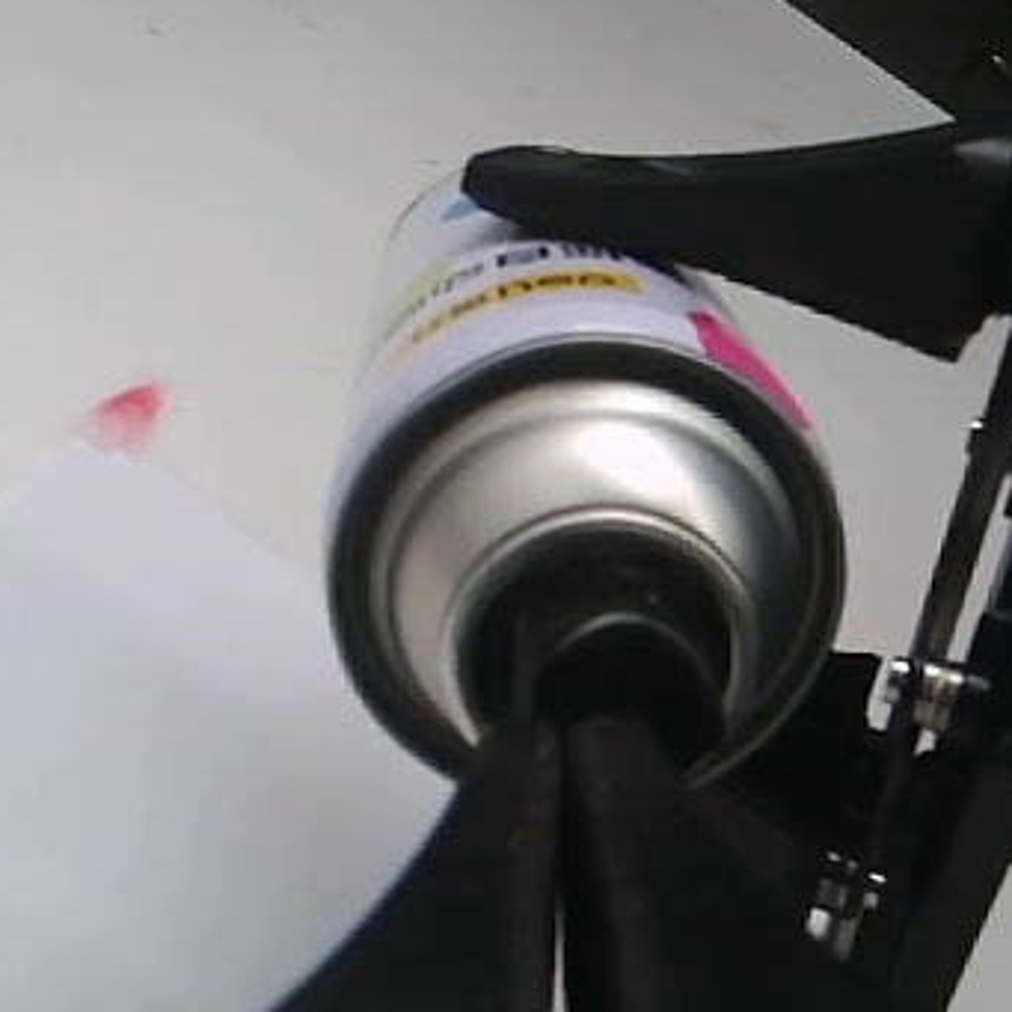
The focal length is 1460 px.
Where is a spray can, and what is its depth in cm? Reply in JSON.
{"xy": [577, 449], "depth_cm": 15.6}
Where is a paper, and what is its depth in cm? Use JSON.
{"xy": [90, 799], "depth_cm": 30.8}
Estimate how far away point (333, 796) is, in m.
0.333
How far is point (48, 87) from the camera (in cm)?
45.0
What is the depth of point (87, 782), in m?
0.310
